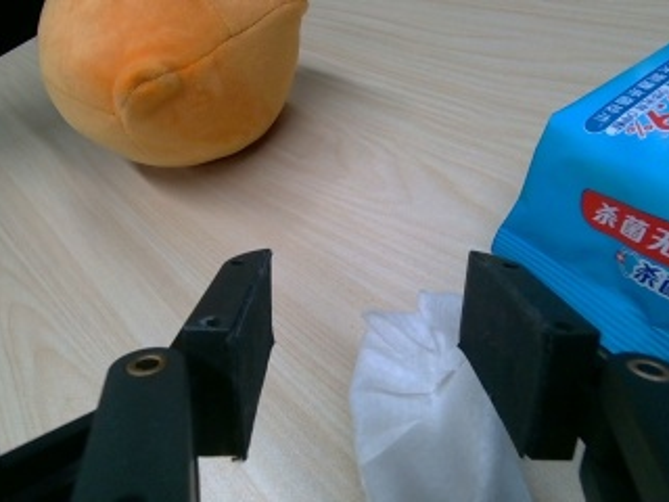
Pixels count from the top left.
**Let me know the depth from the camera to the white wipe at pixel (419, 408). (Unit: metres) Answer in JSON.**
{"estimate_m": 0.143}

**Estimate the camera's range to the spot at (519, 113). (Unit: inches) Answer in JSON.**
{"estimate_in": 9.1}

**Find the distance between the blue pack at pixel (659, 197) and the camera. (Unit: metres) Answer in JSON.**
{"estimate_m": 0.111}

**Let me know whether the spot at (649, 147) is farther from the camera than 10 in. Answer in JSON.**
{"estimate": false}

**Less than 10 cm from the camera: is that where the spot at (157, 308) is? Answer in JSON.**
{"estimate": false}

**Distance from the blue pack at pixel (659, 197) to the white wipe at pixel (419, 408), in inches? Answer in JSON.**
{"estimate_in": 3.4}

